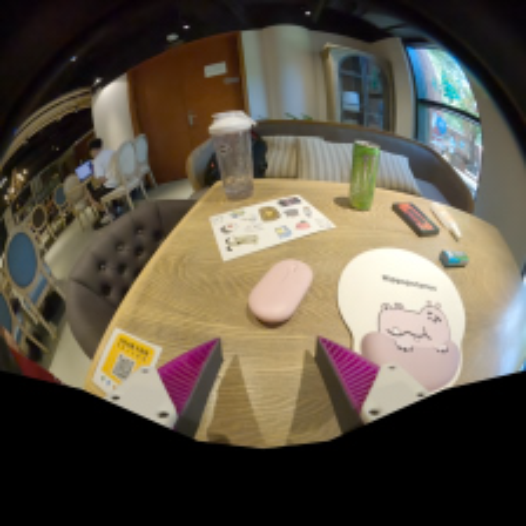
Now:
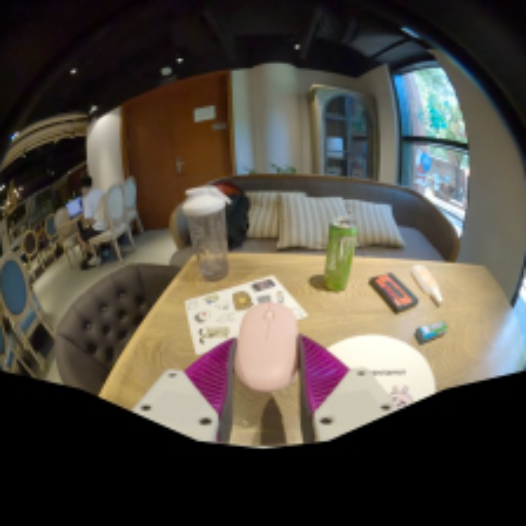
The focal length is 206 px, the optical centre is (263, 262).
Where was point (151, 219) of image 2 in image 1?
[164, 172]
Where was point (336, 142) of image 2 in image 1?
[352, 96]
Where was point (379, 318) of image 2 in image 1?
[404, 237]
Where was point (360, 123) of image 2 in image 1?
[375, 82]
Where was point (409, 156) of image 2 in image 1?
[425, 117]
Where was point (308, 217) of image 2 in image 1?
[327, 159]
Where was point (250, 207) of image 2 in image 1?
[267, 150]
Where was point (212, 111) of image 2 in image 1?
[223, 66]
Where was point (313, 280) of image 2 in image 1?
[338, 200]
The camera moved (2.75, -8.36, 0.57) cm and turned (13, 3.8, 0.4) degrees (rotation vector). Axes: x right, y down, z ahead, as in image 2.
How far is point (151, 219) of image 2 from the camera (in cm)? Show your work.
In image 1: (164, 172)
Lens distortion: too large to triangulate
Estimated depth ≈ 321.3 cm
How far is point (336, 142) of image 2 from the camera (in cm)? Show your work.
In image 1: (352, 96)
Lens distortion: too large to triangulate
Estimated depth ≈ 213.7 cm
